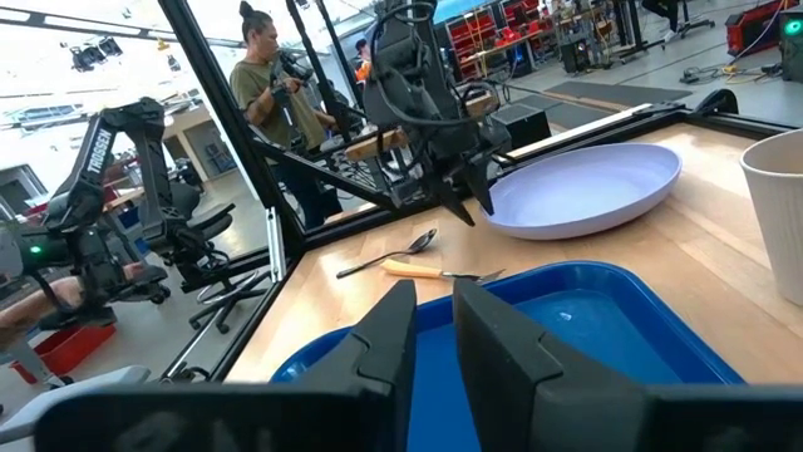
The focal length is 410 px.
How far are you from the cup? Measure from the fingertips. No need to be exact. 332 mm
